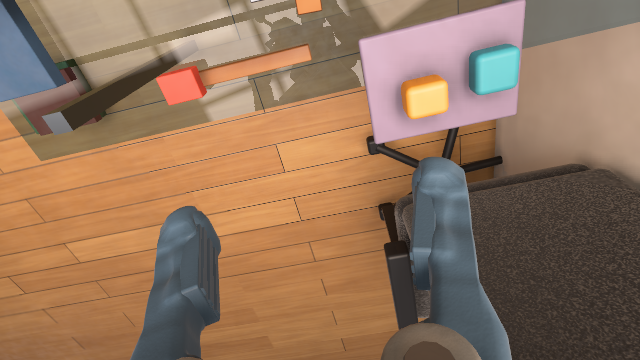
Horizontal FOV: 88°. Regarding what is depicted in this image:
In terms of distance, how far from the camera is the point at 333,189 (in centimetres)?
151.8

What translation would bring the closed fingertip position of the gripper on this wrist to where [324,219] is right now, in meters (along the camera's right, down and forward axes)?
(0.025, 0.182, 1.486)

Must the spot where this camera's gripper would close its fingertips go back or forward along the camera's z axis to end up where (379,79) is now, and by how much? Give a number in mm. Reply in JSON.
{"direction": "forward", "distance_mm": 378}

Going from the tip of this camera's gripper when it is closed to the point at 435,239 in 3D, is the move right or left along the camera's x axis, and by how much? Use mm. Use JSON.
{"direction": "right", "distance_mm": 32}

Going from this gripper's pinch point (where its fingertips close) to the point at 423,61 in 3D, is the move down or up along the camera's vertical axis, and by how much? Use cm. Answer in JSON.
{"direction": "up", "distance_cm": 18.3}

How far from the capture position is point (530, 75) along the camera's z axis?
1043 millimetres

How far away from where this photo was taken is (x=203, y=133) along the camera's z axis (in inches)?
53.87

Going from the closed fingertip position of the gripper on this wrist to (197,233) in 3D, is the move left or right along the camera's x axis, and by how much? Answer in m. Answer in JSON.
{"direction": "left", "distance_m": 0.037}

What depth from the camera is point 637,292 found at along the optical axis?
1.722 feet

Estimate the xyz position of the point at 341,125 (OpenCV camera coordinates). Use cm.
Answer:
(8.7, -22.2, 135.4)

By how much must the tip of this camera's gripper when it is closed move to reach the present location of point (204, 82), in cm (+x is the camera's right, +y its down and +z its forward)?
(-17.0, -15.6, 37.6)

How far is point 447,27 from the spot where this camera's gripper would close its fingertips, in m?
0.446

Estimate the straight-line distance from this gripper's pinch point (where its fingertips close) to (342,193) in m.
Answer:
1.412

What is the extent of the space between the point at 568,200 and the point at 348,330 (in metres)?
1.659

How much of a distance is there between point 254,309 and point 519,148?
5.258ft

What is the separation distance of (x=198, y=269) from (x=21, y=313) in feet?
8.719

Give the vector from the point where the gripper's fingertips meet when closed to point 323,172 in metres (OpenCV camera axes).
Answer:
(0.019, -0.043, 1.347)

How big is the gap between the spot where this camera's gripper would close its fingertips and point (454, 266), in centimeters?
5.8

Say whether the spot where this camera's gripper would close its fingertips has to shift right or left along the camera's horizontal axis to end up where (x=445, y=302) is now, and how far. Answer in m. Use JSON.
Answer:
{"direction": "right", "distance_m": 0.030}

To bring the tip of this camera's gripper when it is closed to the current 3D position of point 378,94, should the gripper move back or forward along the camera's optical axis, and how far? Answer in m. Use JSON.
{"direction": "forward", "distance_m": 0.390}
